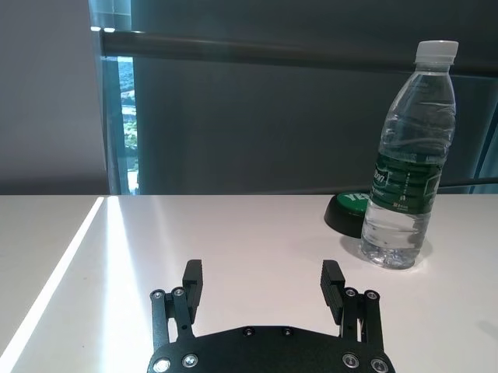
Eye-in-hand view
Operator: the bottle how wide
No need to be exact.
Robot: 6 centimetres.
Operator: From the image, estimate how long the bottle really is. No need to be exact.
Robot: 22 centimetres.
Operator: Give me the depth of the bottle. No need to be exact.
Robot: 27 centimetres.
